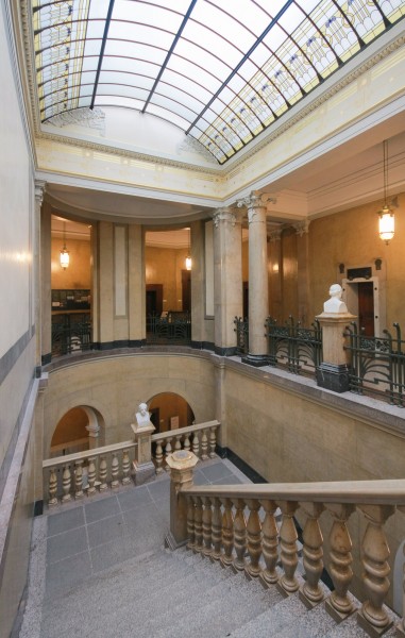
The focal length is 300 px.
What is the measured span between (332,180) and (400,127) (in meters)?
3.99

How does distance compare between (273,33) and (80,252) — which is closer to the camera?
(273,33)

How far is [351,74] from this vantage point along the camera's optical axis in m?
4.54

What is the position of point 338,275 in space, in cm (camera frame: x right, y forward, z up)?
(411, 911, 130)

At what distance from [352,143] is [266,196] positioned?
230 centimetres

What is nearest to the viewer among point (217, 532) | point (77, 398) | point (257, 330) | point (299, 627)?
point (299, 627)

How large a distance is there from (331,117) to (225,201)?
3.31 metres

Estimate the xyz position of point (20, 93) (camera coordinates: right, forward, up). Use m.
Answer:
(-2.10, 3.49, 2.61)

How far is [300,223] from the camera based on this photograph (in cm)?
979

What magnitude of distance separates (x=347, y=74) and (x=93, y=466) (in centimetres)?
802

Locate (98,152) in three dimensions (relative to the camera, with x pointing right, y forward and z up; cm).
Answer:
(-232, 673, 371)

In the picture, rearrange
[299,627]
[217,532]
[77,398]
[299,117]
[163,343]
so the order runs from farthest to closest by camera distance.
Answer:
[163,343]
[77,398]
[299,117]
[217,532]
[299,627]

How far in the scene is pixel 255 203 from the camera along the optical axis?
6902 mm

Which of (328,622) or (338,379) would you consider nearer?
(328,622)

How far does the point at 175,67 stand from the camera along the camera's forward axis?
584cm

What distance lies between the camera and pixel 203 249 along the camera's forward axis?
935 cm

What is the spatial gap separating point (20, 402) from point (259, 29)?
647 cm

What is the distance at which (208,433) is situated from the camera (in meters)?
7.84

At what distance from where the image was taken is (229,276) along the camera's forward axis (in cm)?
801

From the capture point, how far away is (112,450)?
621 cm

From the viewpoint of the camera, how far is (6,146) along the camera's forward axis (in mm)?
2463

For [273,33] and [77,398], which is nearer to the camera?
[273,33]

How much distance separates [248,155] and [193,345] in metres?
5.33
